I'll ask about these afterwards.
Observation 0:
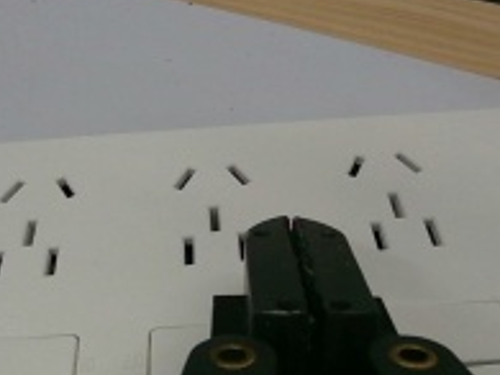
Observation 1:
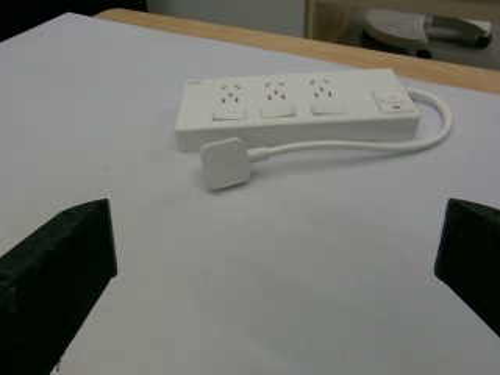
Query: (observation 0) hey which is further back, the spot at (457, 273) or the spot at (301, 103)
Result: the spot at (301, 103)
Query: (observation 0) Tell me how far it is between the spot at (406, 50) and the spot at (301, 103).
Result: approx. 3.5 in
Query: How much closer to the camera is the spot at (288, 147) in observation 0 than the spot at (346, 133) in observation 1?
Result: 5.9 in
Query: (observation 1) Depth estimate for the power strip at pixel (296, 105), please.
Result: approx. 12.2 in
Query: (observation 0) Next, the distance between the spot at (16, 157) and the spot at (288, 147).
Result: approx. 2.9 in
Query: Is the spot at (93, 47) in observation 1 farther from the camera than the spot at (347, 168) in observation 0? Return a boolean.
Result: true
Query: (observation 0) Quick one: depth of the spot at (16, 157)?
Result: approx. 5.9 in
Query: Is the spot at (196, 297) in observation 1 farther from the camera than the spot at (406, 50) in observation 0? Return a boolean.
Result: false
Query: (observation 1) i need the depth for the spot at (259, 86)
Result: approx. 13.3 in
